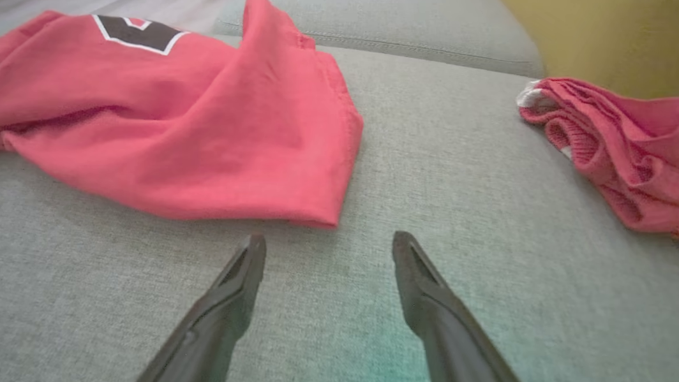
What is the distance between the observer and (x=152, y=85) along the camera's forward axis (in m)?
0.156

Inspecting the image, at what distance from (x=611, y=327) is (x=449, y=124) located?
0.153 meters

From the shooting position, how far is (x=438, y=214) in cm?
16.8

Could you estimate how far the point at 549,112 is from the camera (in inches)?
9.39

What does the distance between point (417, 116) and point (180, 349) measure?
215mm

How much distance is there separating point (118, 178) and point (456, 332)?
0.452ft

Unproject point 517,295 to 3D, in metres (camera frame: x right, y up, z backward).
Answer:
(0.080, -0.047, -0.141)

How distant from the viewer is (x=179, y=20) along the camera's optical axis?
1427 millimetres

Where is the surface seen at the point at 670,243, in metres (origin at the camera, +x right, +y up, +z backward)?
(0.187, -0.030, -0.176)

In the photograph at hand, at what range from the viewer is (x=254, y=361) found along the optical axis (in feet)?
0.359

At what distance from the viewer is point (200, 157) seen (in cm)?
13.9

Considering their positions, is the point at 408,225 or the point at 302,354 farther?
the point at 408,225

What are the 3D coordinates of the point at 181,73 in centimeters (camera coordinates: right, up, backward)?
(-8.2, 6.1, -16.3)

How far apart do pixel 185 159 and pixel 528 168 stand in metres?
0.202

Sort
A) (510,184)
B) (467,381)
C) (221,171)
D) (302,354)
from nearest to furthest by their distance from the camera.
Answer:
(467,381) < (302,354) < (221,171) < (510,184)

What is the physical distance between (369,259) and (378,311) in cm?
2.4

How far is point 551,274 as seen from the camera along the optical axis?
151mm

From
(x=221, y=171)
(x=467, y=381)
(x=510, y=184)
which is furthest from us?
(x=510, y=184)

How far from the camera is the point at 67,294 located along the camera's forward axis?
0.382ft

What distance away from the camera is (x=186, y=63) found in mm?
169

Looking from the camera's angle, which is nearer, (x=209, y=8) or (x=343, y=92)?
(x=343, y=92)

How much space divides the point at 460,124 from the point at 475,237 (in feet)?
0.350

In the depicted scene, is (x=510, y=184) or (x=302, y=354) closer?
(x=302, y=354)
